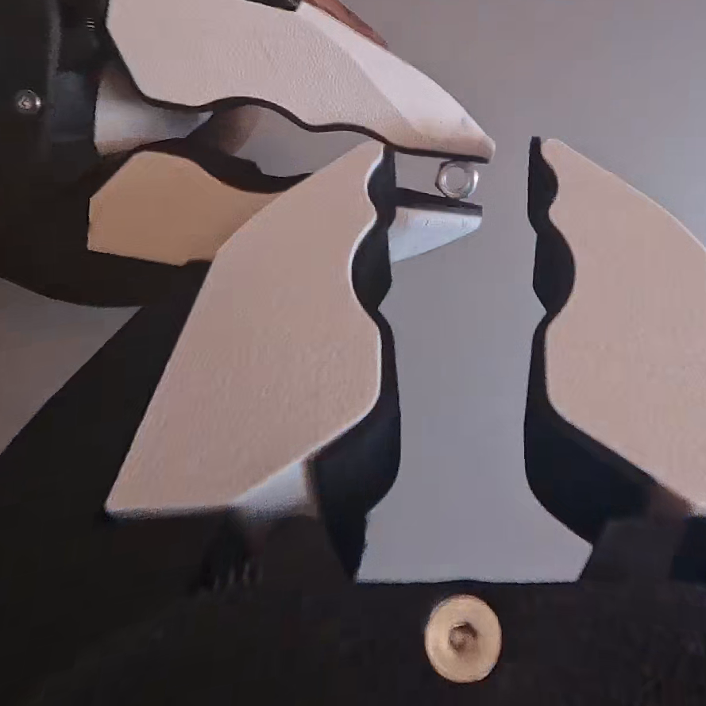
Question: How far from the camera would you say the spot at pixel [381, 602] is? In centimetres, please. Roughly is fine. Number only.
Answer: 6

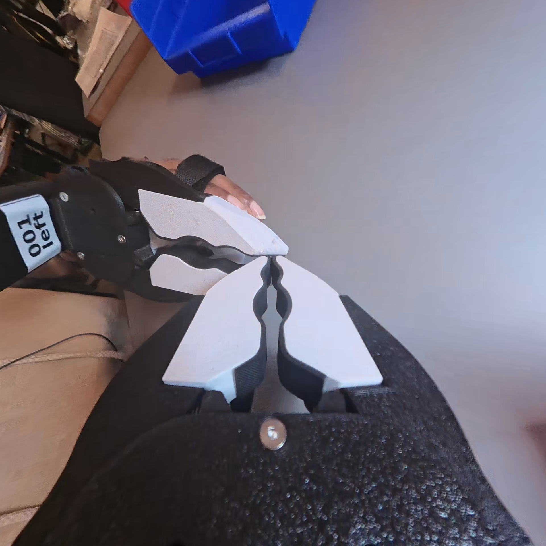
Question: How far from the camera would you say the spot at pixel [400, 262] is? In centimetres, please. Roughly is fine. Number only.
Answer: 16

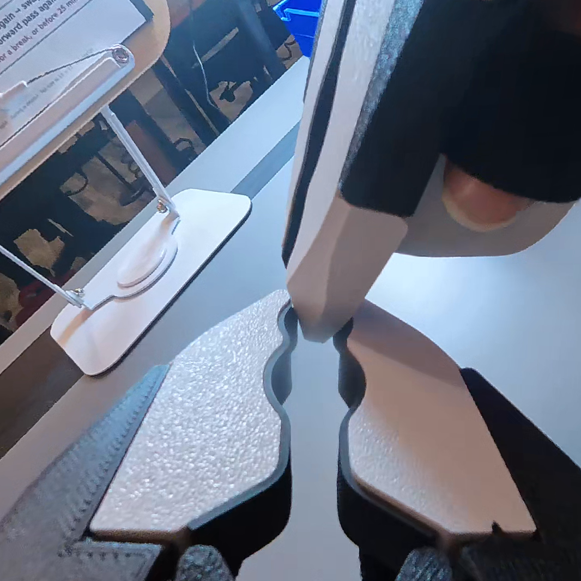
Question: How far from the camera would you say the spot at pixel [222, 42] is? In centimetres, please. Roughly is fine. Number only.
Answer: 209

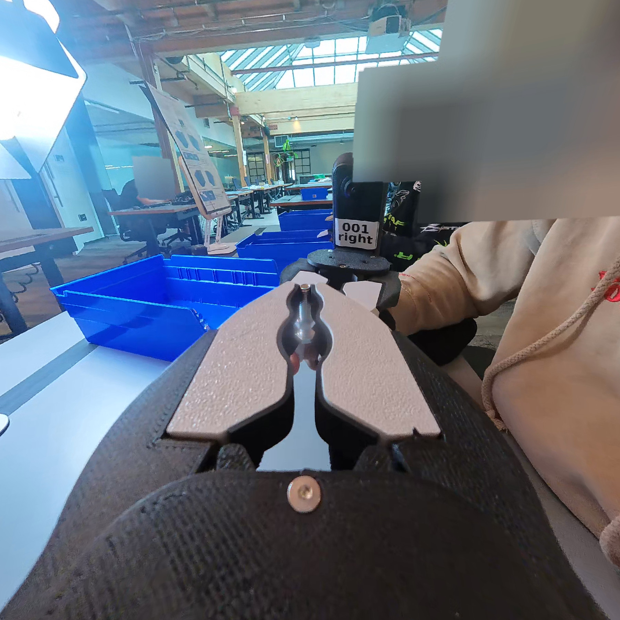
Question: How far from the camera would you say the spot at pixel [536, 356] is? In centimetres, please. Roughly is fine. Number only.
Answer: 24

